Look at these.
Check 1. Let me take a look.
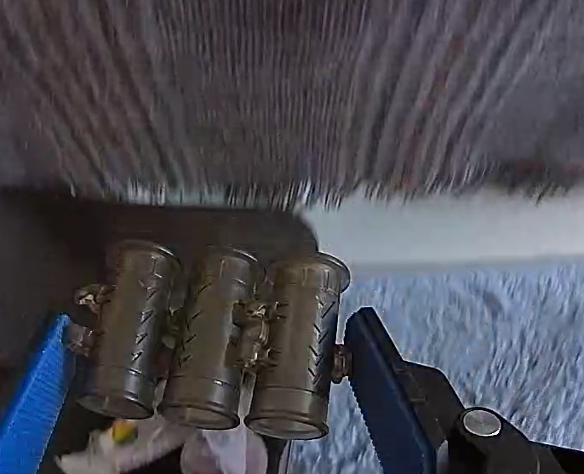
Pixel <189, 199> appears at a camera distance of 0.244 metres.
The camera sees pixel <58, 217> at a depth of 0.241 metres.
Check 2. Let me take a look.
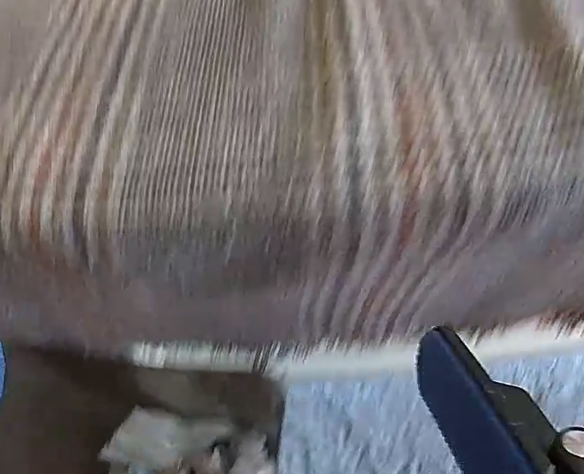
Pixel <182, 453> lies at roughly 0.435 metres from the camera.
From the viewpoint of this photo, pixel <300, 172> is 0.158 metres away.
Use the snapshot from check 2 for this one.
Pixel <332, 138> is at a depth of 0.162 metres.
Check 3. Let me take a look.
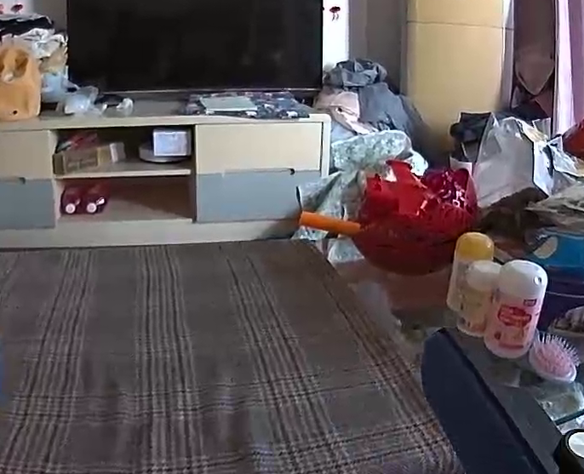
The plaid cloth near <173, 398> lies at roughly 0.483 metres from the camera.
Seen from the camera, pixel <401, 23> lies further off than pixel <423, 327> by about 1.694 metres.
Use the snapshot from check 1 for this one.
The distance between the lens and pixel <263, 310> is 0.125 metres.
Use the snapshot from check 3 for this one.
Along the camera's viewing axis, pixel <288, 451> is 0.428 metres out.
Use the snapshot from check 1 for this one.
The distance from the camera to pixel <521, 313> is 0.441 metres.
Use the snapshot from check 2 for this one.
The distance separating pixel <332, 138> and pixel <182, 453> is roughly 0.370 metres.
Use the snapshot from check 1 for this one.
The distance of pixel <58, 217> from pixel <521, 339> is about 0.389 metres.
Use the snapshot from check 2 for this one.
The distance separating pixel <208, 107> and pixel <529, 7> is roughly 0.134 metres.
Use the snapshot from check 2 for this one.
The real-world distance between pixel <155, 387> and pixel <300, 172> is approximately 0.343 metres.
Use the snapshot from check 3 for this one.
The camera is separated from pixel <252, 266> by 0.785 metres.
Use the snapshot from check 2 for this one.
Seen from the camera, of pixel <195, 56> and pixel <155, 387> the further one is pixel <155, 387>.
